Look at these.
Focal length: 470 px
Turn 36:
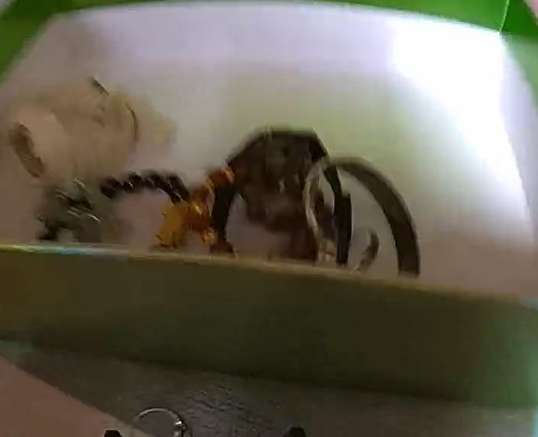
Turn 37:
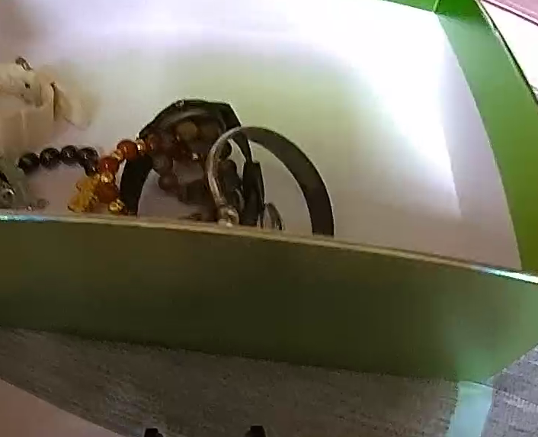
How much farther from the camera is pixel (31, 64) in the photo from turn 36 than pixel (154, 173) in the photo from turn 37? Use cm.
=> 4.8 cm.
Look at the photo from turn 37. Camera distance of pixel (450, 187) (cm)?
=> About 21.0 cm.
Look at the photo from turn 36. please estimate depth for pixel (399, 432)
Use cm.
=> About 14.2 cm.
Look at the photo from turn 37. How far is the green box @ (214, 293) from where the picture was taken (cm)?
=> About 11.6 cm.
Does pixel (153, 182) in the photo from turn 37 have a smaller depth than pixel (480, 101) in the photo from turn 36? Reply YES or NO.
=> YES.
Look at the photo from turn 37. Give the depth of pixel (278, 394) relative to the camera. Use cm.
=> About 14.6 cm.
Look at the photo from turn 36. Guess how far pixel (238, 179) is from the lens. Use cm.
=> About 18.3 cm.
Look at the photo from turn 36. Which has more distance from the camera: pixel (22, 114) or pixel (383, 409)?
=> Pixel (22, 114).
